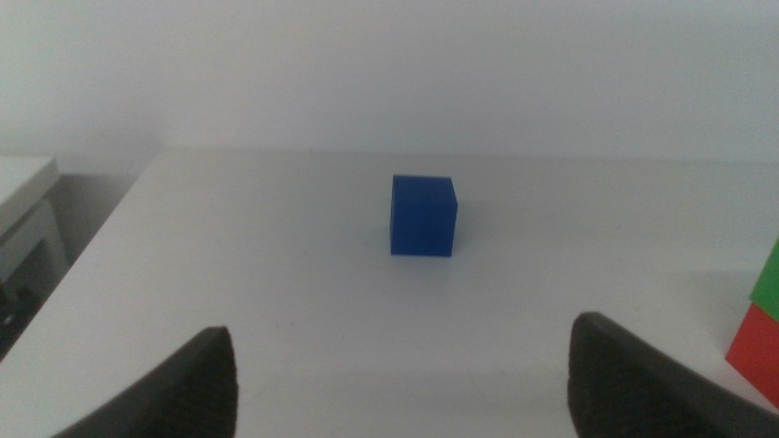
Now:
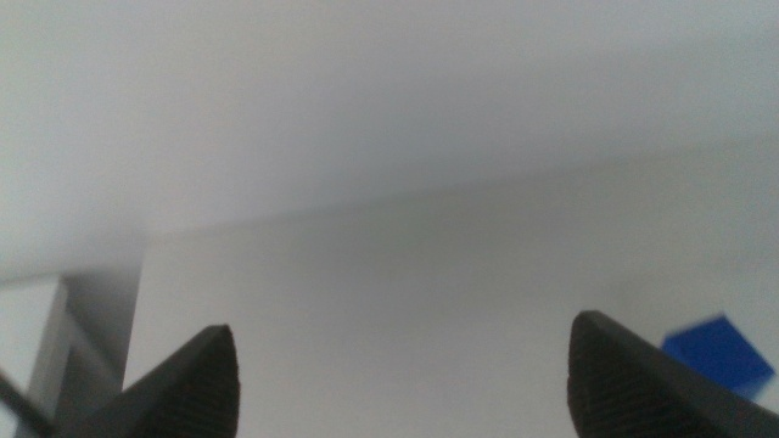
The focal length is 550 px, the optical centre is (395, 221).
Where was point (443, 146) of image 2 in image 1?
[492, 92]
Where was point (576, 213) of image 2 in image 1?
[632, 186]
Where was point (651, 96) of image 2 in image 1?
[721, 78]
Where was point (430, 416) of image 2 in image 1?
[447, 316]
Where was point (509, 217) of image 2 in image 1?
[555, 180]
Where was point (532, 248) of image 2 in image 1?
[581, 204]
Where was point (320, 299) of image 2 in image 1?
[329, 210]
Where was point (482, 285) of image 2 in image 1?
[521, 222]
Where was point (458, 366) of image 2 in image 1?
[487, 279]
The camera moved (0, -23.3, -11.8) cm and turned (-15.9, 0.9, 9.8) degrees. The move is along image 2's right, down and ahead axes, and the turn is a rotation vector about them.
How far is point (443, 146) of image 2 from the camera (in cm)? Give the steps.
In image 1: (492, 92)
Lens distortion: small
With the camera's turn undone = (492, 92) rotated by (15.9, -0.9, -9.8) degrees = (454, -100)
Disparity in y = -100 − 146 = -246 px
Pixels from centre = -100 − 221 = -321 px
Depth = (focal length × move down − pixels from centre × move ahead) ÷ disparity = (550 × (-23.3) − (-321) × (-11.8)) ÷ (-246) = (-12815 − 3787.8) ÷ (-246) = -16602.8 ÷ (-246) = 67.5 cm
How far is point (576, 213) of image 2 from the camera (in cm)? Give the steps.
In image 1: (632, 186)
Lens distortion: small
With the camera's turn undone = (632, 186) rotated by (15.9, -0.9, -9.8) degrees = (614, -16)
Disparity in y = -16 − 213 = -229 px
Pixels from centre = -16 − 221 = -237 px
Depth = (focal length × move down − pixels from centre × move ahead) ÷ disparity = (550 × (-23.3) − (-237) × (-11.8)) ÷ (-229) = (-12815 − 2796.6) ÷ (-229) = -15611.6 ÷ (-229) = 68.2 cm
